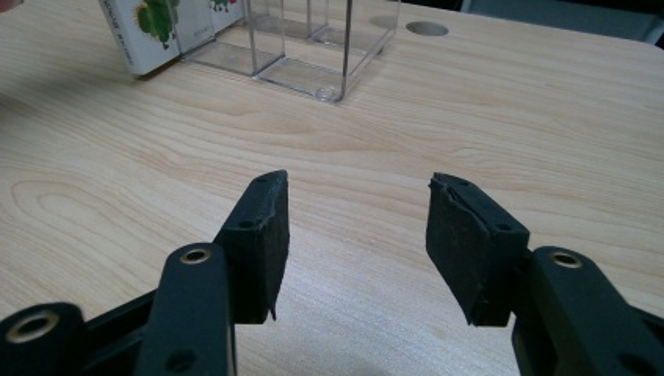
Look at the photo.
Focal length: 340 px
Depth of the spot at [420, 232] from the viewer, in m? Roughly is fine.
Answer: About 0.18 m
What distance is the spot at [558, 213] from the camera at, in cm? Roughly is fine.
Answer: About 19 cm
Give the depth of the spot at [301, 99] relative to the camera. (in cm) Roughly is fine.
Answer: About 27 cm
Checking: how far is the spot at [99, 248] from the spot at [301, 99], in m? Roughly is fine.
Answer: About 0.17 m
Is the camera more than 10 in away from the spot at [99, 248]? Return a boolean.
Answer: False
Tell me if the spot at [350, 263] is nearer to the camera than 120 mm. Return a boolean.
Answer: False
